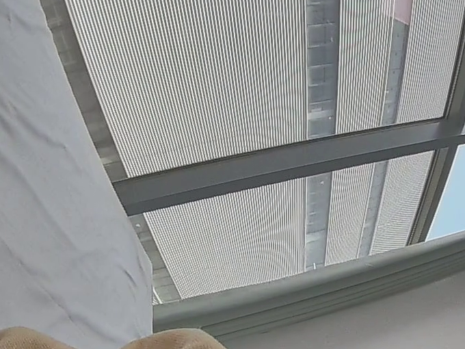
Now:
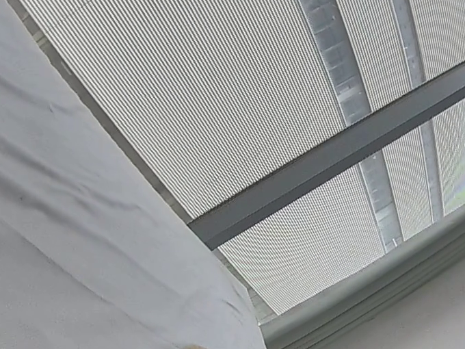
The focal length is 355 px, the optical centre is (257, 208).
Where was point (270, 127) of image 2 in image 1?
[228, 115]
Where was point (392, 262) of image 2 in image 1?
[305, 282]
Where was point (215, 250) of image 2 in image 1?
[135, 216]
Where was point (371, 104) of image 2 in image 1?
[336, 129]
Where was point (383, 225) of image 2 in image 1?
[310, 247]
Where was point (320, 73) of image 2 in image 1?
[299, 85]
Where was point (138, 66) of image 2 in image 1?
[120, 8]
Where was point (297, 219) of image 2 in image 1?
[225, 213]
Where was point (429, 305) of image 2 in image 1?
[326, 337]
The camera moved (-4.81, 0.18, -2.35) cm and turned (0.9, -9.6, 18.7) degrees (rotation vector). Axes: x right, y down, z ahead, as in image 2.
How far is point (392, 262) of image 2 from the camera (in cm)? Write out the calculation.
In image 1: (305, 282)
Lens distortion: too large to triangulate
Depth by eye ≈ 186.2 cm
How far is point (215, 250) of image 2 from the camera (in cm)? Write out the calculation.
In image 1: (135, 216)
Lens distortion: small
Without the rotation = (135, 216) rotated by (-0.9, 9.6, -18.7) degrees = (207, 249)
Shift in x = 207 − 215 = -8 px, too small to triangulate
Depth by eye ≈ 158.0 cm
